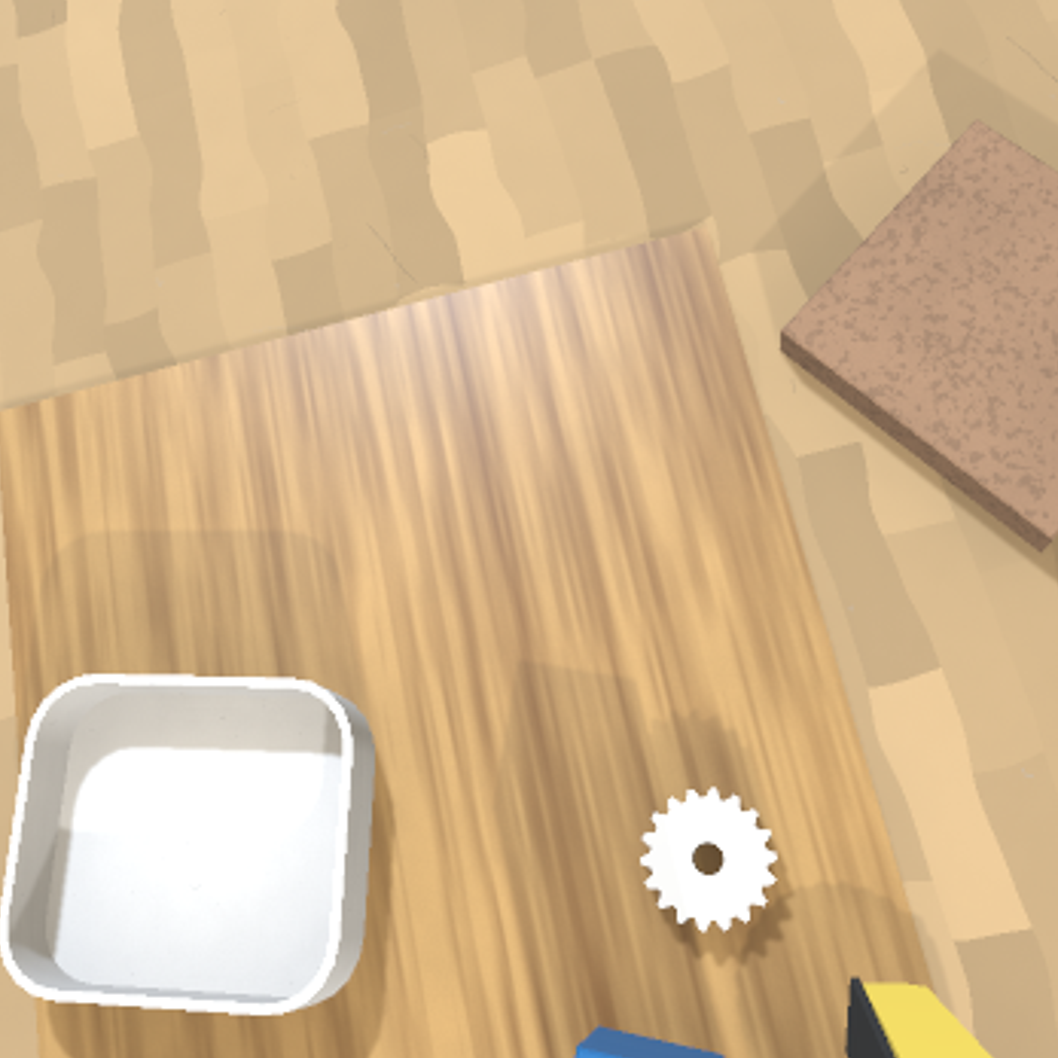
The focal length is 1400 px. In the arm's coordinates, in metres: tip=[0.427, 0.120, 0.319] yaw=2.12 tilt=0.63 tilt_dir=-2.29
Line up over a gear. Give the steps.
Gear: at (730, 839)
Going straight down, the gripper lands at: (609, 927)
Offset right in the image ≈ 0.038 m
Offset up in the image ≈ 0.024 m
Image right, in the arm's axes = (cos(yaw), sin(yaw)) = (cos(2.12), sin(2.12)) = (-0.522, 0.853)
Image up, in the arm's axes = (-sin(yaw), cos(yaw)) = (-0.853, -0.522)
Move = offset right × image right + offset up × image up = 0.038 × (-0.522, 0.853) + 0.024 × (-0.853, -0.522) = (-0.040, 0.020) m
New position = tip + move = (0.427, 0.120) + (-0.040, 0.020) = (0.387, 0.140) m
Length of the move = √((-0.040)² + 0.020²) = 0.045 m
Lined up before moving (within 0.02 m)? 0.045 ≥ 0.02, so no
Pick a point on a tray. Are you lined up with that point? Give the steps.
Tray: at (190, 843)
Going straight down, the gripper lands at: (609, 927)
Offset right in the image ≈ -0.133 m
Offset up in the image ≈ 0.025 m
Image right, in the arm's axes = (cos(yaw), sin(yaw)) = (cos(2.12), sin(2.12)) = (-0.522, 0.853)
Image up, in the arm's axes = (-sin(yaw), cos(yaw)) = (-0.853, -0.522)
Move = offset right × image right + offset up × image up = -0.133 × (-0.522, 0.853) + 0.025 × (-0.853, -0.522) = (0.048, -0.126) m
New position = tip + move = (0.427, 0.120) + (0.048, -0.126) = (0.475, -0.006) m
Length of the move = √(0.048² + (-0.126)²) = 0.135 m
Lined up (within 0.02 m)? 0.135 ≥ 0.02, so no
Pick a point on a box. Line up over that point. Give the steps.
Box: at (1013, 330)
Going straight down, the gripper lands at: (609, 927)
Offset right in the image ≈ 0.139 m
Offset up in the image ≈ 0.175 m
Image right, in the arm's axes = (cos(yaw), sin(yaw)) = (cos(2.12), sin(2.12)) = (-0.522, 0.853)
Image up, in the arm's axes = (-sin(yaw), cos(yaw)) = (-0.853, -0.522)
Move = offset right × image right + offset up × image up = 0.139 × (-0.522, 0.853) + 0.175 × (-0.853, -0.522) = (-0.222, 0.027) m
New position = tip + move = (0.427, 0.120) + (-0.222, 0.027) = (0.205, 0.147) m
Length of the move = √((-0.222)² + 0.027²) = 0.224 m
Lined up before moving (within 0.02 m)? 0.224 ≥ 0.02, so no
